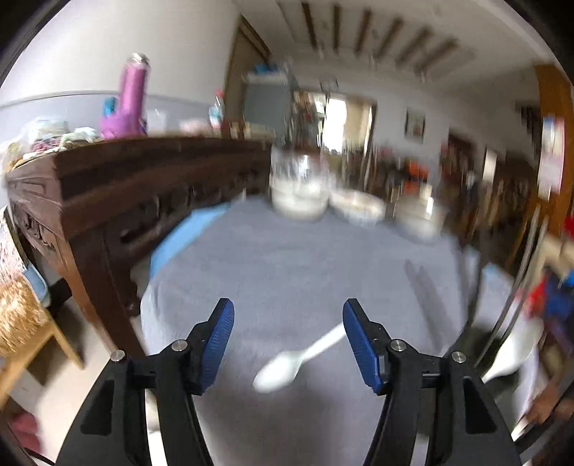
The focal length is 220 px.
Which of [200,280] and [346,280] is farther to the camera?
[346,280]

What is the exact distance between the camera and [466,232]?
2490mm

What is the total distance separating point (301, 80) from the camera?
3.79 meters

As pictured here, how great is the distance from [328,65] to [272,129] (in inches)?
99.82

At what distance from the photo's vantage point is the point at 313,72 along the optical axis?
11.936 ft

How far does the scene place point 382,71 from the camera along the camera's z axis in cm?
309.1

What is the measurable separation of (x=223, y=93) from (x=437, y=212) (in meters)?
2.61

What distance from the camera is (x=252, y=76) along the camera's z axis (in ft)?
7.96

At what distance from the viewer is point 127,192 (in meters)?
0.27

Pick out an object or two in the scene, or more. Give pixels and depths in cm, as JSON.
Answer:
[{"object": "white spoon", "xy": [287, 366], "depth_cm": 20.7}, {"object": "grey-covered bench", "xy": [305, 272], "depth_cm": 37.1}]

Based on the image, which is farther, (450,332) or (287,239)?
(287,239)

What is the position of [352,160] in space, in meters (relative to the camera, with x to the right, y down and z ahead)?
(1.445, -1.897, 4.463)

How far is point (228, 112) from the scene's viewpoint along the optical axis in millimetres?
2378

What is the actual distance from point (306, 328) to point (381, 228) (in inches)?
19.62

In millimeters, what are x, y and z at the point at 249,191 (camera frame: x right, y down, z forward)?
(-147, -218, 854)

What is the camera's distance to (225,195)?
64.5 centimetres

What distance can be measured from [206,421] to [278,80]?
10.932ft
